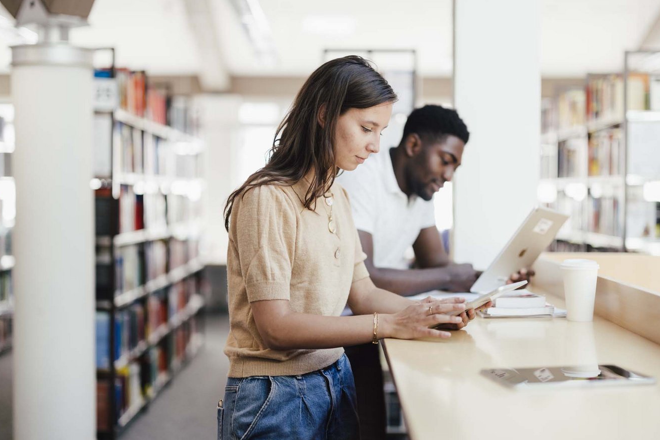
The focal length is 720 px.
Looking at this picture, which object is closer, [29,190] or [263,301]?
[263,301]

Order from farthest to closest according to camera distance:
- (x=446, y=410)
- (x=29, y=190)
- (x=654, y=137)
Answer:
(x=654, y=137) → (x=29, y=190) → (x=446, y=410)

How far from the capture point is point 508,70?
2.73 meters

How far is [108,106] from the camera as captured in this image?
3759 millimetres

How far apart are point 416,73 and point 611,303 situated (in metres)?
2.52

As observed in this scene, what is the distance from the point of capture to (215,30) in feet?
28.0

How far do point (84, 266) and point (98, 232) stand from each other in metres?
0.50

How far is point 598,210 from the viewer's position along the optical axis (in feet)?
17.5

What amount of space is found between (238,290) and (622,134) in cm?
395

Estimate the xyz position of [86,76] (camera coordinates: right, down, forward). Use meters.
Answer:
(-1.10, -0.65, 3.29)

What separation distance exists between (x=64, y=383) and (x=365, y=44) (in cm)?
627

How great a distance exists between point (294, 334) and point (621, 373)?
564 millimetres

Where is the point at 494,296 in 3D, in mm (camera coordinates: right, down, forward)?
(352, 163, 1538)

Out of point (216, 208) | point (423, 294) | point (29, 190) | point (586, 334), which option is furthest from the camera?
point (216, 208)

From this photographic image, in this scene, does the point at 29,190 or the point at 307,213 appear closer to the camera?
the point at 307,213

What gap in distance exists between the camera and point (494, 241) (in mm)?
2730

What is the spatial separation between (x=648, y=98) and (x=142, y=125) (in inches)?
124

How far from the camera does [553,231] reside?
7.14ft

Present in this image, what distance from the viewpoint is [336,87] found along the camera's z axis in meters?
1.41

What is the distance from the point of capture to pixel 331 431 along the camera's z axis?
146 centimetres

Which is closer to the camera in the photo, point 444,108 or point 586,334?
point 586,334

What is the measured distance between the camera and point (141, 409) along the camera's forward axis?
428 centimetres

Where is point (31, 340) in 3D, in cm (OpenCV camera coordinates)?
(-132, 53, 323)
